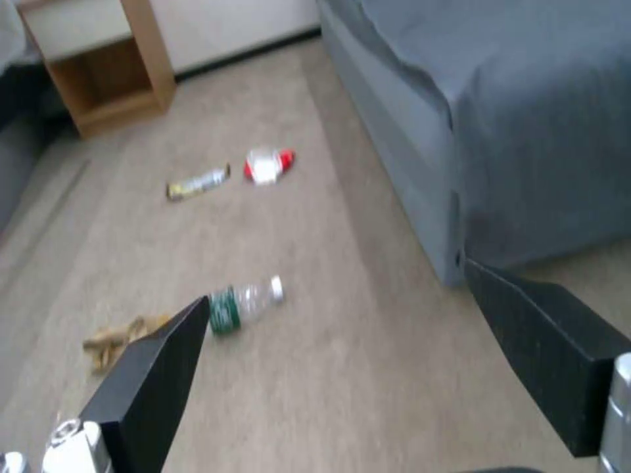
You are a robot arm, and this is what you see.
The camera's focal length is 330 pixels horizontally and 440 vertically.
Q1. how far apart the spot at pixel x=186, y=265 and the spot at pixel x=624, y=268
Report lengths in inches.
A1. 33.9

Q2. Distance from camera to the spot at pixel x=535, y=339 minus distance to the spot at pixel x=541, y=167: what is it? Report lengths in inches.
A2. -12.6

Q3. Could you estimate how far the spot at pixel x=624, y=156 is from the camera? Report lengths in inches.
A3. 16.8

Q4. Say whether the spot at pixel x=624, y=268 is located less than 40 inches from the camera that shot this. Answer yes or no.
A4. yes

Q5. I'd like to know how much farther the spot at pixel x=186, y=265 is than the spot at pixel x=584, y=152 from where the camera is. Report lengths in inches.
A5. 14.7

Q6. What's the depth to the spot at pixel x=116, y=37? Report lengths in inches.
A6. 51.6

